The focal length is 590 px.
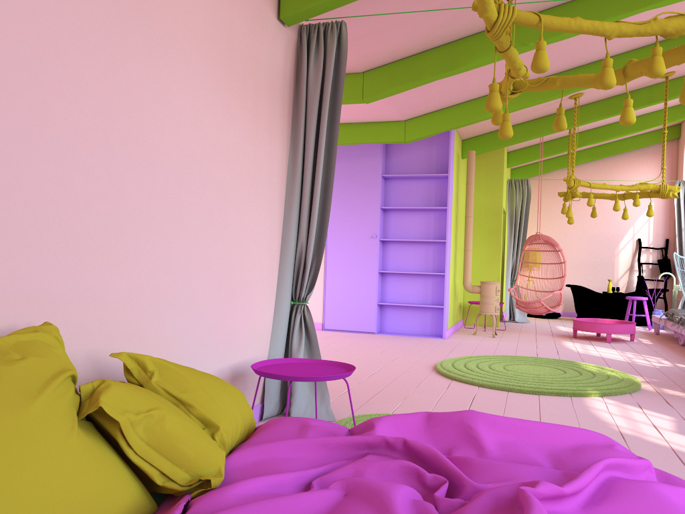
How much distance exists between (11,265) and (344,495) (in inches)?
52.8

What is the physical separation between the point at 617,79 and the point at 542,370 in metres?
2.91

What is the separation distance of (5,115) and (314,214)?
92.8 inches

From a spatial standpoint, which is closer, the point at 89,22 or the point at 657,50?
the point at 89,22

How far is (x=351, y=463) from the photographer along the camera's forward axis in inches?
74.4

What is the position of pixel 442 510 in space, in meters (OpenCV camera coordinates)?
(0.28, 0.68, 1.65)

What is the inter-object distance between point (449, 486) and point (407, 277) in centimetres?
702

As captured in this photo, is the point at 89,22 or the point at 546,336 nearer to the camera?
the point at 89,22

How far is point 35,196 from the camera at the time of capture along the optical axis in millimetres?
2089

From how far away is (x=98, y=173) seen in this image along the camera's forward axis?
94.1 inches

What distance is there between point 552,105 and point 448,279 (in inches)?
116

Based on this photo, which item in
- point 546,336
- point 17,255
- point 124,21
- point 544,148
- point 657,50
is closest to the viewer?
point 17,255

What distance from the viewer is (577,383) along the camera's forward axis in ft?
17.2

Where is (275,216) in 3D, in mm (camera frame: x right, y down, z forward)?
(-457, -322, 4031)

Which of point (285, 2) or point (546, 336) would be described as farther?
point (546, 336)

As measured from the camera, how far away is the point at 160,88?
2.76 meters

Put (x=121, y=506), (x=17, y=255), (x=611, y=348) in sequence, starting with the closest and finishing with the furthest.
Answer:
1. (x=121, y=506)
2. (x=17, y=255)
3. (x=611, y=348)

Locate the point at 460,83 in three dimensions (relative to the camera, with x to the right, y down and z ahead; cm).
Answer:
(136, -207, 685)

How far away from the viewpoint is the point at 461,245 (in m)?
10.1

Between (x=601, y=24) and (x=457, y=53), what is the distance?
2.38 meters

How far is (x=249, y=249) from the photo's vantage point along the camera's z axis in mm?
3686

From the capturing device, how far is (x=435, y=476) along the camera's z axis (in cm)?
182

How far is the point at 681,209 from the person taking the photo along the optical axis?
34.9 feet
